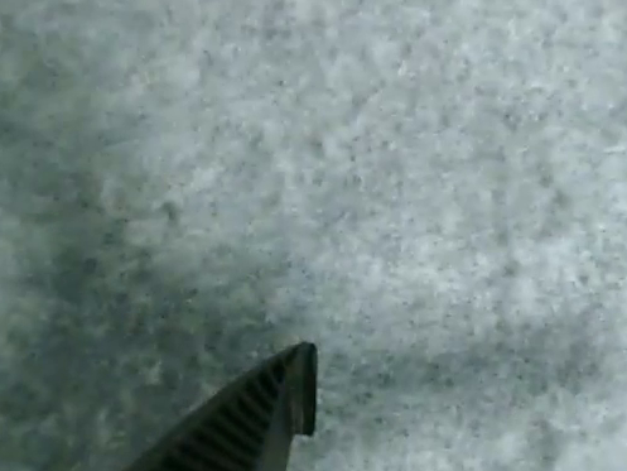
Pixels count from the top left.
How far is point (x=37, y=441) from where the picture was taken, in centimeters? Roughly is fine. 13 cm
How far into the scene is point (x=314, y=273), counting from the camera, in centimeters? Roughly is fine. 13 cm
So is point (x=264, y=340) further from the camera than 6 cm, would you say? yep
If I drew a straight line from point (x=37, y=441) to point (x=314, y=273), how long would it be, in centimeters? Roughly is fine. 7 cm
Does point (x=443, y=39) lie farther from the camera than point (x=303, y=384)? yep
How far does the camera sit from point (x=472, y=373), in centimeters? Roughly is fine. 13 cm
